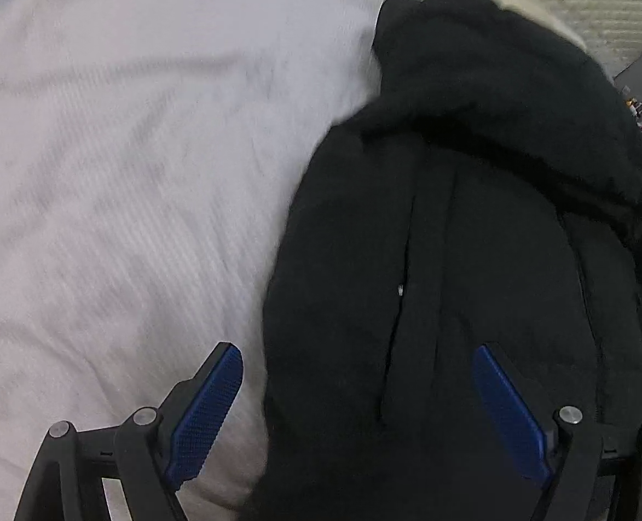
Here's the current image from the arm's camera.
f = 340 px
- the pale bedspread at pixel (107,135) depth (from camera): 0.238 meters.
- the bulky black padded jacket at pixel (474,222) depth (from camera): 0.262 meters.
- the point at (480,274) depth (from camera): 0.239 meters.
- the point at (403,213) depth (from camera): 0.246 meters.
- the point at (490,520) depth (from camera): 0.154 meters.
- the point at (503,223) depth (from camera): 0.271 meters.
